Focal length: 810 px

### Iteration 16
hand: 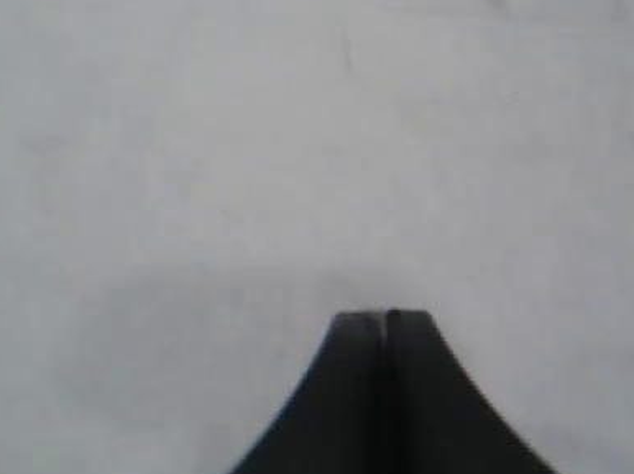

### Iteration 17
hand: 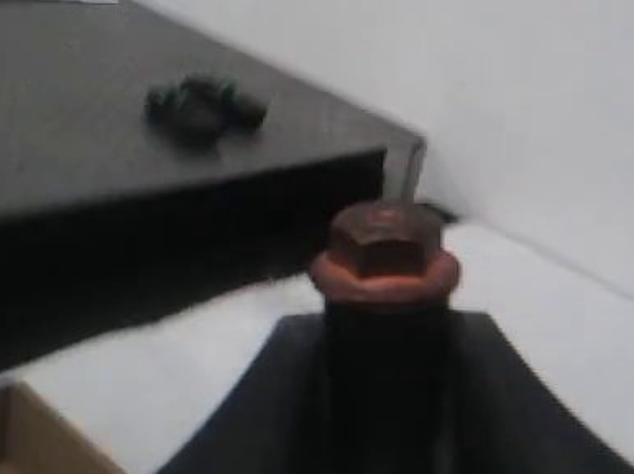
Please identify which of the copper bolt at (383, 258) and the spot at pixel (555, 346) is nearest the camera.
It's the copper bolt at (383, 258).
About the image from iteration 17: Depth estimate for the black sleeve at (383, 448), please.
Roughly 10.9 cm from the viewpoint.
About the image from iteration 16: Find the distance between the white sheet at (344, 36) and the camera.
The depth is 23.7 cm.
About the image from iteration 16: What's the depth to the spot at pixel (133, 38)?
Maybe 22.6 cm.
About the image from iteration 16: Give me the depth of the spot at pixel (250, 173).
That's 20.9 cm.
